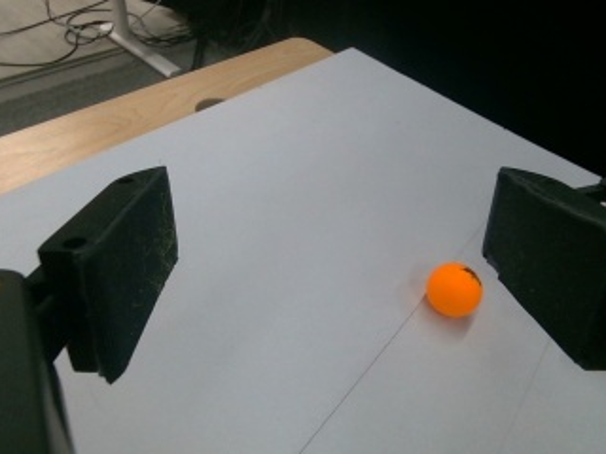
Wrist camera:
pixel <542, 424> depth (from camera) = 27 centimetres
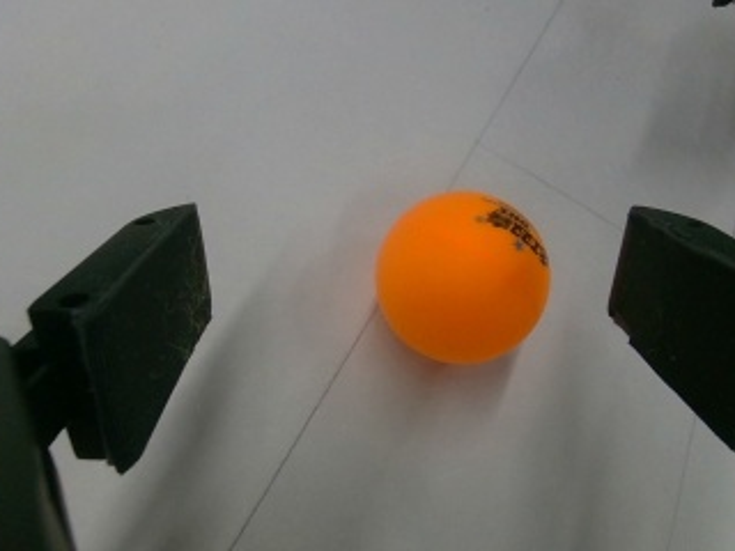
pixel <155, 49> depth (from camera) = 15 centimetres
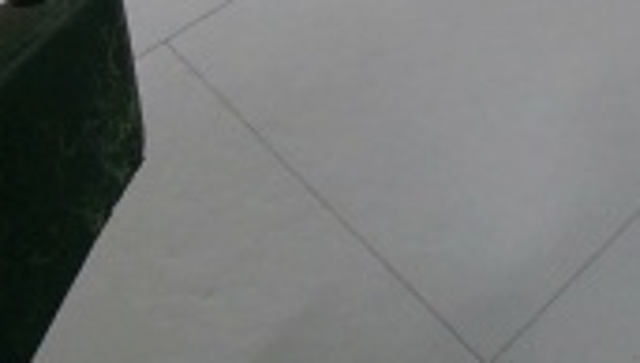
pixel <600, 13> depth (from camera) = 16 centimetres
